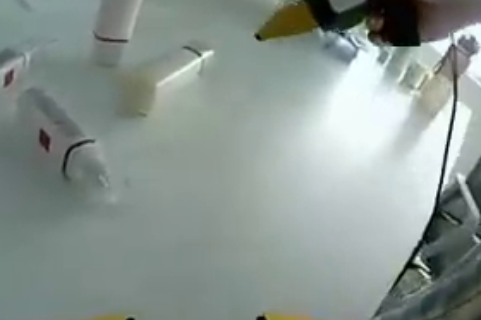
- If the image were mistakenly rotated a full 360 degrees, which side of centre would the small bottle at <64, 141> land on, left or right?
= left
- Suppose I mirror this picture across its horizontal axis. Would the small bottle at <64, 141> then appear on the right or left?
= left
